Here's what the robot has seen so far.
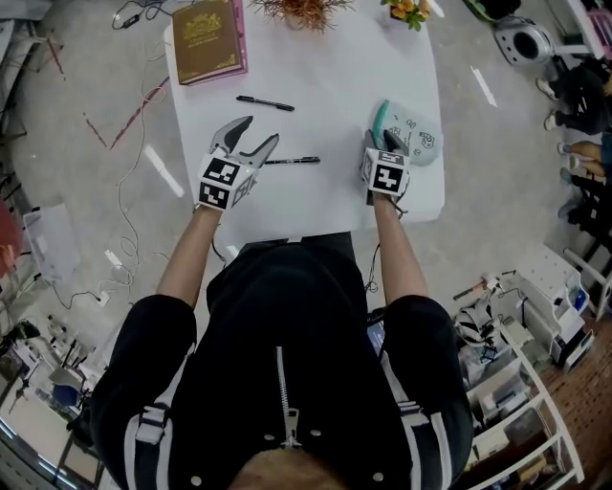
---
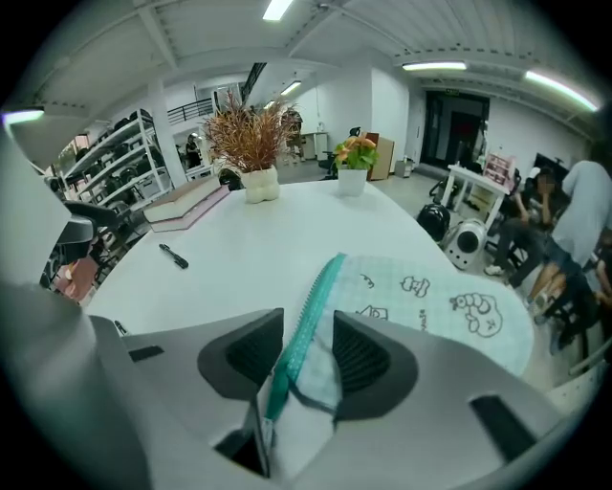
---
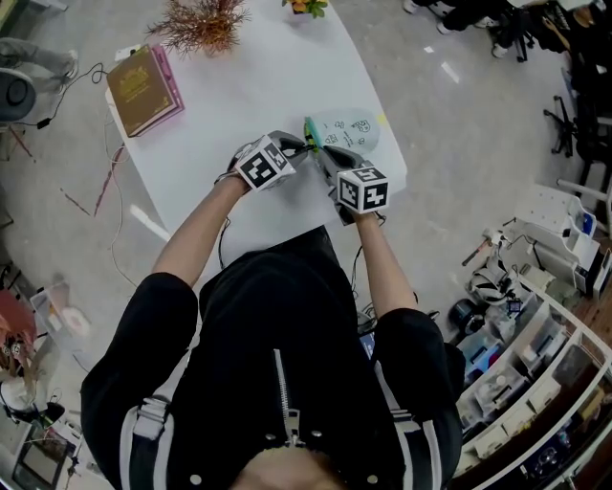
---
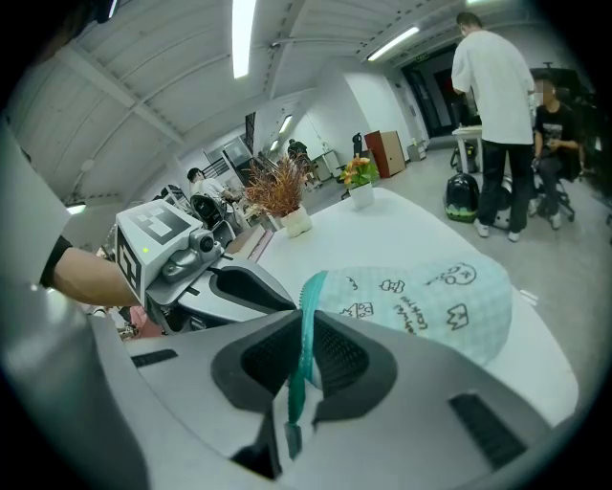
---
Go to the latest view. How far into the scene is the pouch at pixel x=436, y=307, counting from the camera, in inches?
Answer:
I'd say 5 inches.
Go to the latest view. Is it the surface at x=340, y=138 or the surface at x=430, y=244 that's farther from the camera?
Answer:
I'd go with the surface at x=340, y=138.
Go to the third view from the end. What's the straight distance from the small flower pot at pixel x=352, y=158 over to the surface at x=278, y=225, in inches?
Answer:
Roughly 8 inches.
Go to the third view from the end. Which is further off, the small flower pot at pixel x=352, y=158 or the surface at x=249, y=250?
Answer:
It's the small flower pot at pixel x=352, y=158.
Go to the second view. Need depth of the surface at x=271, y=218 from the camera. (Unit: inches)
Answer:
Roughly 11 inches.
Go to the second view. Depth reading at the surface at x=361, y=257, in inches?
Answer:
Close to 7 inches.
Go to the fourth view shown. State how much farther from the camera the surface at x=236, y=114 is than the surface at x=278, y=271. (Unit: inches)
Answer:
Depth difference is 70 inches.
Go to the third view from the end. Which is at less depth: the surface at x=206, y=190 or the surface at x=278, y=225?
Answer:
The surface at x=278, y=225 is the nearer one.
